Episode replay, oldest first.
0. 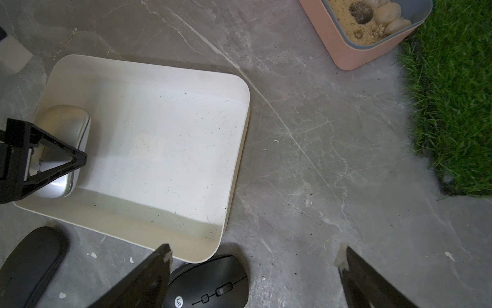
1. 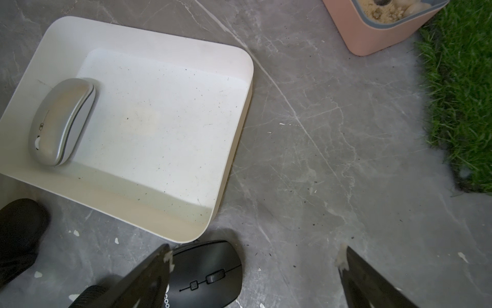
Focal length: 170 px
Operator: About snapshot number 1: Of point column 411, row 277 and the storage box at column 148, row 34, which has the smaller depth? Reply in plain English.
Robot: Between the storage box at column 148, row 34 and point column 411, row 277, the nearer to the camera turns out to be point column 411, row 277.
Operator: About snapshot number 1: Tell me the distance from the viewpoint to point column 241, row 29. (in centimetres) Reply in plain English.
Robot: Point column 241, row 29 is at a depth of 23.8 centimetres.
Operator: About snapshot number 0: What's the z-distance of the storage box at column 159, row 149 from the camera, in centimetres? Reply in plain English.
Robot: From the lens, the storage box at column 159, row 149 is about 23.7 centimetres away.
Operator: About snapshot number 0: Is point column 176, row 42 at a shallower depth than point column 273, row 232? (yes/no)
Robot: No
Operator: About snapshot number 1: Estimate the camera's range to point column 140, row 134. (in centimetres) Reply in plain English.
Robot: The distance between the camera and point column 140, row 134 comes out to 22.2 centimetres.
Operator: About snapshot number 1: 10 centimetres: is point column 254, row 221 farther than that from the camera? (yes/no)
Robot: Yes
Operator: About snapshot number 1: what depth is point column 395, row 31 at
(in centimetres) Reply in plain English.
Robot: Point column 395, row 31 lies at roughly 17.5 centimetres from the camera.
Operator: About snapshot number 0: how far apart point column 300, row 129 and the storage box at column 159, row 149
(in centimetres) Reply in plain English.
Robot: Point column 300, row 129 and the storage box at column 159, row 149 are 18.9 centimetres apart.
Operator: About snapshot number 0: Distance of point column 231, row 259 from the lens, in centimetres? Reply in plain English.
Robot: Judging by eye, point column 231, row 259 is 19.2 centimetres from the camera.
